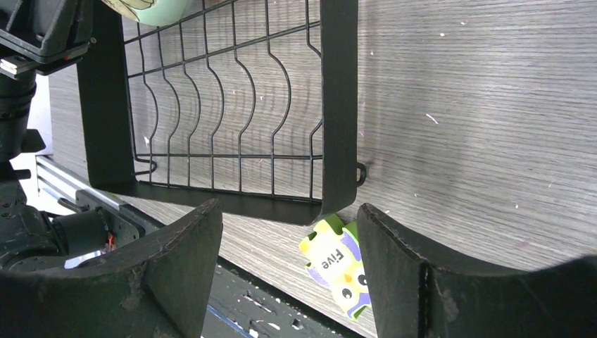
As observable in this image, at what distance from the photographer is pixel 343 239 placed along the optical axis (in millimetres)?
218

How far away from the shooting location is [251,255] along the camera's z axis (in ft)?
0.983

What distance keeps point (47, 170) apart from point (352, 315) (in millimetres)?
660

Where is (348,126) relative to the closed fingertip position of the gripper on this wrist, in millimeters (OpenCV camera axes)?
(36, -47, 39)

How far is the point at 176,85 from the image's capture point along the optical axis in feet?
1.103

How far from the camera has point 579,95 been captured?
0.152 meters

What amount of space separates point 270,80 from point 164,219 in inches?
9.15

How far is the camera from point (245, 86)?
0.911 ft

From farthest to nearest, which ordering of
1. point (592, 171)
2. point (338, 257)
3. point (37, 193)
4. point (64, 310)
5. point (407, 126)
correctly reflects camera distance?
point (37, 193), point (338, 257), point (407, 126), point (592, 171), point (64, 310)

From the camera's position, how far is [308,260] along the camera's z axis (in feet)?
0.856

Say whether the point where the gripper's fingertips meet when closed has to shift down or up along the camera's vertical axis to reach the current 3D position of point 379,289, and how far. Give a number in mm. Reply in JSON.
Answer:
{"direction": "down", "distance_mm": 25}

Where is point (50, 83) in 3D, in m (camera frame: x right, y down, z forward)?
(-0.440, -0.161, 0.541)

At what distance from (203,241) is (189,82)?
24.8 cm

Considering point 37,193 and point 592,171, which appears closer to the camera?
point 592,171

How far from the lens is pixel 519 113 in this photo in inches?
6.54

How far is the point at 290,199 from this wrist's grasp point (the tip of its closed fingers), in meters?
0.113

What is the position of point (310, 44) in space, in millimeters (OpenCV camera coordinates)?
(11, -96, 227)

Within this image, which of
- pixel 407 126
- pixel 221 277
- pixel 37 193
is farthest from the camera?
pixel 37 193

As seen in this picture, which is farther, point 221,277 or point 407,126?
point 221,277

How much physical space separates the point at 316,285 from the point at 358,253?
0.067 m

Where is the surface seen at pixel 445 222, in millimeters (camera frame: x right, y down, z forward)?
(97, 32, 195)

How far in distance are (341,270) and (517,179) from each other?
125 mm

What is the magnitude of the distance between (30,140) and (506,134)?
43.4 centimetres

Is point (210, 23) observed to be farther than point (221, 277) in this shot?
No

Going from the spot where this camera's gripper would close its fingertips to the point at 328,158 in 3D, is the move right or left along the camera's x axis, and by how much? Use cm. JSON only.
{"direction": "right", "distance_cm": 2.2}

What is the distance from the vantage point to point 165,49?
33.8cm

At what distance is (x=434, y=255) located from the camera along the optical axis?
0.270 feet
